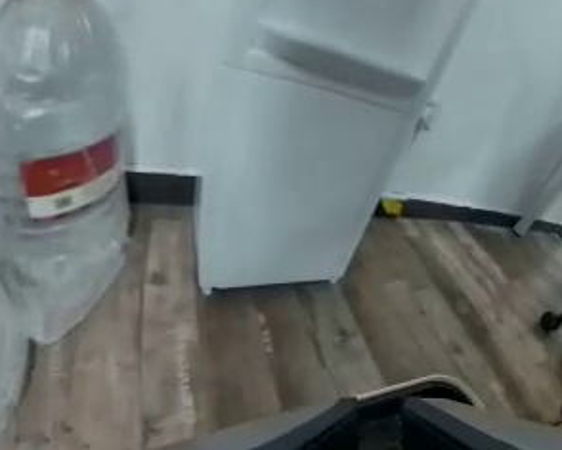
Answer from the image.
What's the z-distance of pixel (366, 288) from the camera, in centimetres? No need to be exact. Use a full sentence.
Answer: In this image, the depth of pixel (366, 288) is roughly 65 cm.
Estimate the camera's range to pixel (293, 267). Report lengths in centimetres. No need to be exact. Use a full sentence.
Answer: Pixel (293, 267) appears at a camera distance of 56 cm.
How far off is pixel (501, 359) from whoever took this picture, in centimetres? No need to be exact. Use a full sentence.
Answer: The estimated depth of pixel (501, 359) from the camera is 52 cm.
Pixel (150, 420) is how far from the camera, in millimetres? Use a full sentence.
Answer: Looking through the camera, pixel (150, 420) is about 370 mm away.
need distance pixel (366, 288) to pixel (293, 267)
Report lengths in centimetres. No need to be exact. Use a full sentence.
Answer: Between pixel (366, 288) and pixel (293, 267), the distance is 21 cm.
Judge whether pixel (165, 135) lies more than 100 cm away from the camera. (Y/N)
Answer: N
